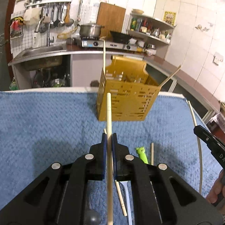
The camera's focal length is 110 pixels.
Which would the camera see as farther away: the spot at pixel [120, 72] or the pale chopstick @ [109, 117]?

spot at pixel [120, 72]

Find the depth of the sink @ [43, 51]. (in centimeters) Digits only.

74.4

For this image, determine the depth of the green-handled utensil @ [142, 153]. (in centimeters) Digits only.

24.1

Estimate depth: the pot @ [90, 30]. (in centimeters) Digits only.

85.6

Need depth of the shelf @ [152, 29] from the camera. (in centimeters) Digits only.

123.9

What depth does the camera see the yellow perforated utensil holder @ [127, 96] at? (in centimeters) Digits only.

25.7

